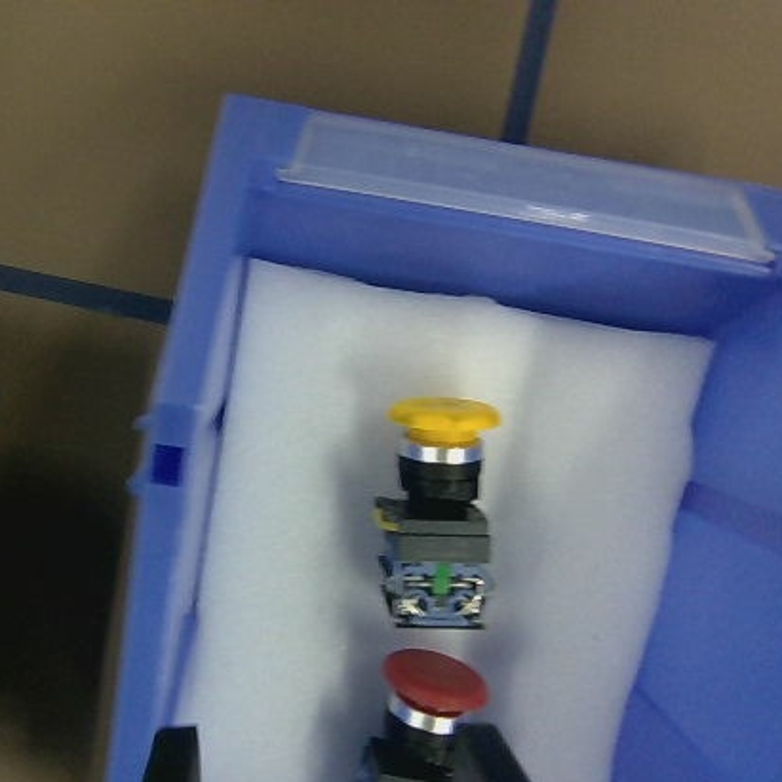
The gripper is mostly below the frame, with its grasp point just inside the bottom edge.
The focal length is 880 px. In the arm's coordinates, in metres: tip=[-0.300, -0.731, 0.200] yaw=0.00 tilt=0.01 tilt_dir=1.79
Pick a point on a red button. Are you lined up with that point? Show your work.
Red button: at (432, 684)
Spot straight below the gripper: (294, 562)
Error right in the picture ≈ 0.048 m
Error up in the picture ≈ -0.041 m
Picture right, in the arm's axes = (cos(yaw), sin(yaw)) = (cos(0.00), sin(0.00)) = (1.000, 0.000)
Picture up, in the arm's axes = (-sin(yaw), cos(yaw)) = (0.000, 1.000)
Move = error right * picture right + error up * picture up = 0.048 * (1.000, 0.000) + (-0.041) * (0.000, 1.000) = (0.048, -0.041) m
Target = tip + move = (-0.300, -0.731) + (0.048, -0.041) = (-0.252, -0.772) m
Distance to move = sqrt(0.048^2 + (-0.041)^2) = 0.063 m
Lined up (within 0.02 m)? 0.063 >= 0.02, so no
